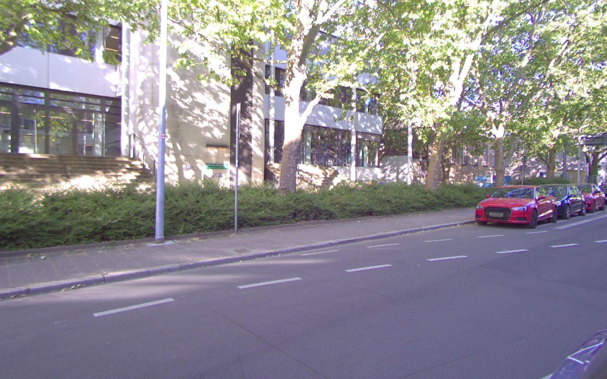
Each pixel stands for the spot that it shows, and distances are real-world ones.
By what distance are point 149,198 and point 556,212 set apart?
14.3 m

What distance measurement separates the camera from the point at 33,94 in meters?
18.6

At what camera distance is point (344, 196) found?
13.3 m

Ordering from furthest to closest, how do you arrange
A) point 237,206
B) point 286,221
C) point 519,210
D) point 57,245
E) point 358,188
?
point 358,188 > point 519,210 > point 286,221 > point 237,206 > point 57,245

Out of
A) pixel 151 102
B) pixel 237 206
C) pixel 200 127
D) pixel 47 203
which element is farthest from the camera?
pixel 200 127

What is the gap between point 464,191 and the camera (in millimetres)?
19872

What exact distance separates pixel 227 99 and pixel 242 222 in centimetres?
1009

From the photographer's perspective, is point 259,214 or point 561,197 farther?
point 561,197

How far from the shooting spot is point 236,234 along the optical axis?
357 inches

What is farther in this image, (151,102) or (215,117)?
(215,117)

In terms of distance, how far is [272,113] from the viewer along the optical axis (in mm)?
21252

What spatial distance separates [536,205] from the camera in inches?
488

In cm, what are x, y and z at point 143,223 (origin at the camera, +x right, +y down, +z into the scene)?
(-356, 72, 797)

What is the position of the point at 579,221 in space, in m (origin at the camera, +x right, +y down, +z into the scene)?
(10.28, 1.14, 14.17)

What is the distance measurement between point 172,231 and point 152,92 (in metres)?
10.0

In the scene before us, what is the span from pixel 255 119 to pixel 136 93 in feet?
19.6

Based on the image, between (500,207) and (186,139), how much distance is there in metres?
13.1

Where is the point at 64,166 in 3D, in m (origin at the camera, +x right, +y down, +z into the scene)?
(-9.01, -0.85, 13.31)

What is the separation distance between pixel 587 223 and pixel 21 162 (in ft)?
66.3

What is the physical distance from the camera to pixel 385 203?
14.2 m

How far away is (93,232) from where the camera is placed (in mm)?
7234

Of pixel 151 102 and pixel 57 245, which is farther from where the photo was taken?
pixel 151 102

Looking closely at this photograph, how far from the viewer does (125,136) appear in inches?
623
